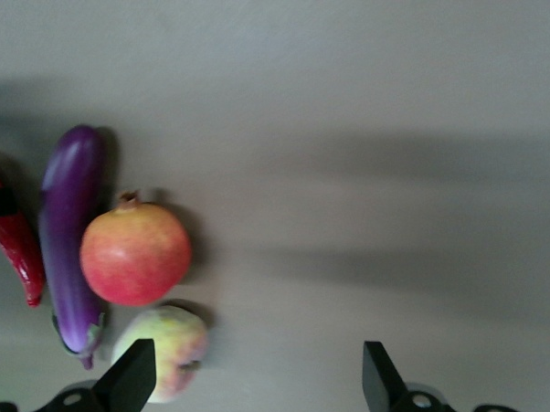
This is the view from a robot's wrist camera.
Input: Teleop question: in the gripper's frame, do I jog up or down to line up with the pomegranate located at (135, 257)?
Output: up
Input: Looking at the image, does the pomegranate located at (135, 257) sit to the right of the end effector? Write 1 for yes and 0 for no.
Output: 0
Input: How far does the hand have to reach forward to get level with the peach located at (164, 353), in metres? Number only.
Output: 0.114
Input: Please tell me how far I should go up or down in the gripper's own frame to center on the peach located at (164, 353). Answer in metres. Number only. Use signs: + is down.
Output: 0.060
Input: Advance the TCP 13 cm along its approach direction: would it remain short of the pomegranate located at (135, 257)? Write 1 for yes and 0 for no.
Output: 0
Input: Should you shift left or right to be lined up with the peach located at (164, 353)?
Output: left
